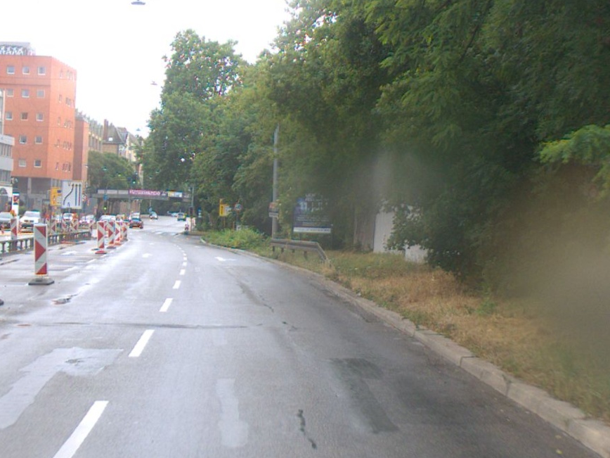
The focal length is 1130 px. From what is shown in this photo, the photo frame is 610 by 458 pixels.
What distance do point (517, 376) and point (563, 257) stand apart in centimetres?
742

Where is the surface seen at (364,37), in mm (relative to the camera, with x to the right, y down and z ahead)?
(1199, -3663, 22803)

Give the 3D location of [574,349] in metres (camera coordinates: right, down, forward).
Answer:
(2.39, 1.02, 10.13)

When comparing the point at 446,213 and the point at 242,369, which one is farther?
the point at 446,213

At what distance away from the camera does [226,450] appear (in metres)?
7.55

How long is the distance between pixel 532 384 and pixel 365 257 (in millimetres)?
24002

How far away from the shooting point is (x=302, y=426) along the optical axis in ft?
27.6

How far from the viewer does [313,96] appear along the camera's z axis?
28.9 m

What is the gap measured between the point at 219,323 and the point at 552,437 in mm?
8599

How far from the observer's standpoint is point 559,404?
8.99m

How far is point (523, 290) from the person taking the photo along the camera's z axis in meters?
18.9

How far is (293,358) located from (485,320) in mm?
3606

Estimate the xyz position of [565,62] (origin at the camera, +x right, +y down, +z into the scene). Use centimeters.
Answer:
(369, -226, 1615)

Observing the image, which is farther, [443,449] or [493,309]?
[493,309]

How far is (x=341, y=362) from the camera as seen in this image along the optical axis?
1213 centimetres

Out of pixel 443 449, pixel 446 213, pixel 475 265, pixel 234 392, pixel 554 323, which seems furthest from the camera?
pixel 475 265

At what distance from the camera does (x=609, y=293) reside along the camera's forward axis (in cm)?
1320

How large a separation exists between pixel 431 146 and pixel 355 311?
2.93 m

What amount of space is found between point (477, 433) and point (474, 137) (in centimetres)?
973

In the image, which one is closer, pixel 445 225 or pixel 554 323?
pixel 554 323

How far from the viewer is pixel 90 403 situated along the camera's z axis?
30.5 feet

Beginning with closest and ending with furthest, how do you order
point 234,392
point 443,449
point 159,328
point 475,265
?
1. point 443,449
2. point 234,392
3. point 159,328
4. point 475,265

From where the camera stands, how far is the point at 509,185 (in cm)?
1768
